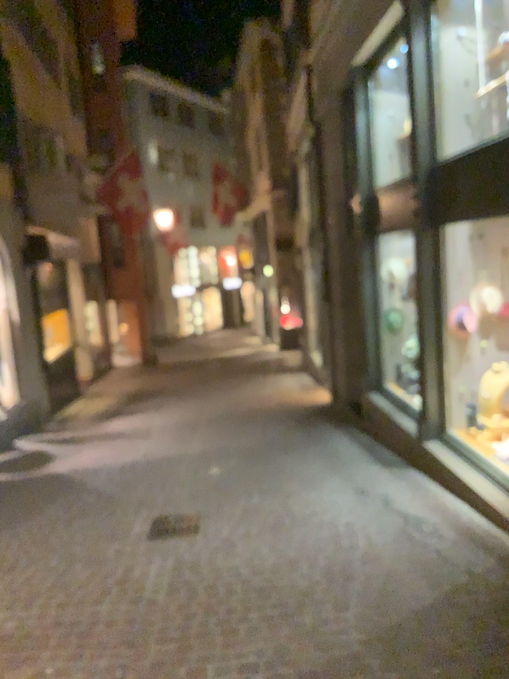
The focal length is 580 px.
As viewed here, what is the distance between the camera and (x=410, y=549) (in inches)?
137

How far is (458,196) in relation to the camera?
4180 mm

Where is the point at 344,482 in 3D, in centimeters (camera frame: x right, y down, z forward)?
(76, 126, 486)

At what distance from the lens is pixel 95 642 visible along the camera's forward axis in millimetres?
2840

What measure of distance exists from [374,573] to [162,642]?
3.94ft

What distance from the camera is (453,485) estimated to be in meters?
4.45

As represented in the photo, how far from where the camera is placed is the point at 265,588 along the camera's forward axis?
3178 millimetres

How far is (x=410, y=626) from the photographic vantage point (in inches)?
106

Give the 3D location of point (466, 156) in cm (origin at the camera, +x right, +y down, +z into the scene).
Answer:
(149, -123, 406)

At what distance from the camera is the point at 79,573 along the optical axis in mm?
3590

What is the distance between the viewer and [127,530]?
422 cm

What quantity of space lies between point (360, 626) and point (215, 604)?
0.78 m

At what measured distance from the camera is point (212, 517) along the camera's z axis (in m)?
4.34

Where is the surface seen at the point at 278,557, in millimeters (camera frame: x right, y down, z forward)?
(153, 1373, 3551)
